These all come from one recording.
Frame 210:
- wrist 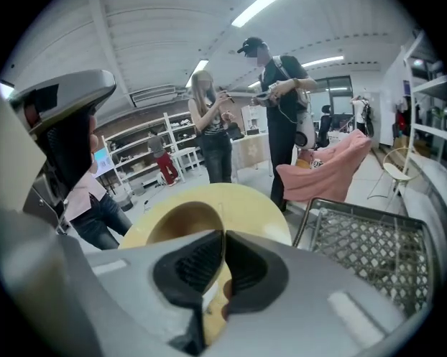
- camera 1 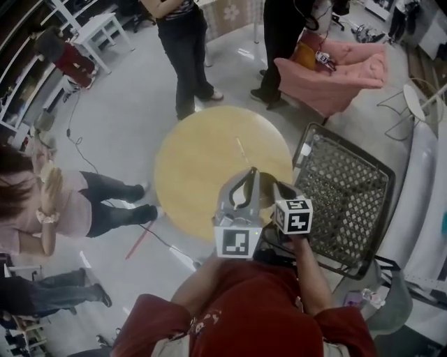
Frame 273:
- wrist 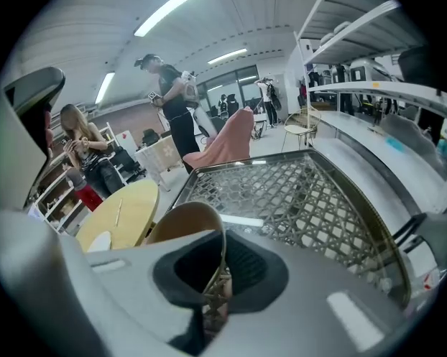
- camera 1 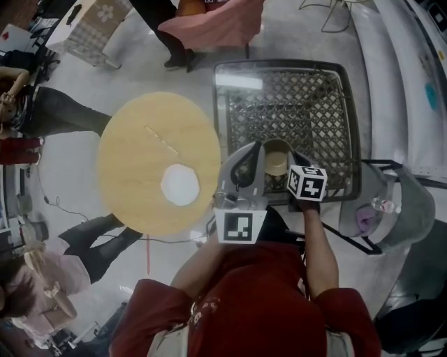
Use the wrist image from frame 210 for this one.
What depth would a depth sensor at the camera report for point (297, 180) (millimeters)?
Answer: 737 mm.
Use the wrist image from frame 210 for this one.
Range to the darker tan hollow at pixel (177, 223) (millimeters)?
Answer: 141 mm.
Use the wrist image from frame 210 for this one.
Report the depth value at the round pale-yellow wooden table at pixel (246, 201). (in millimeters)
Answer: 394 mm.
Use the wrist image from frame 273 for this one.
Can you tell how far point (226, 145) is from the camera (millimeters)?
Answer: 807 mm.
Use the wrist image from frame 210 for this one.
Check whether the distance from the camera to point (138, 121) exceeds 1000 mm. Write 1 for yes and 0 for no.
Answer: 1
